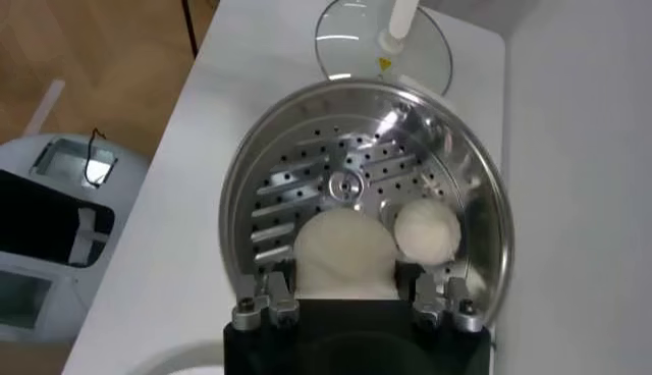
Input: Given point (483,65) and the perforated floor @ (307,182), return the one closer to the camera.
Output: perforated floor @ (307,182)
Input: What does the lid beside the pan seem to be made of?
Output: Clear glass with a metal rim
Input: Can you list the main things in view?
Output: Steamer pan, pale buns, glass lid, gripper, white table
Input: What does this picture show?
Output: A gripper reaches into a round metal steamer holding pale, dough-like buns on a white surface, with a glass lid nearby.
Input: What distance is point (34,116) from the camera at? Report lengths in cm.
Output: 120.1
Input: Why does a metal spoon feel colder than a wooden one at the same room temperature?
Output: Metal conducts heat away from your hand faster than wood does.
Input: Judging from the image, how far is the perforated floor @ (307,182) from point (43,193)? Report lengths in cm.
Output: 76.5
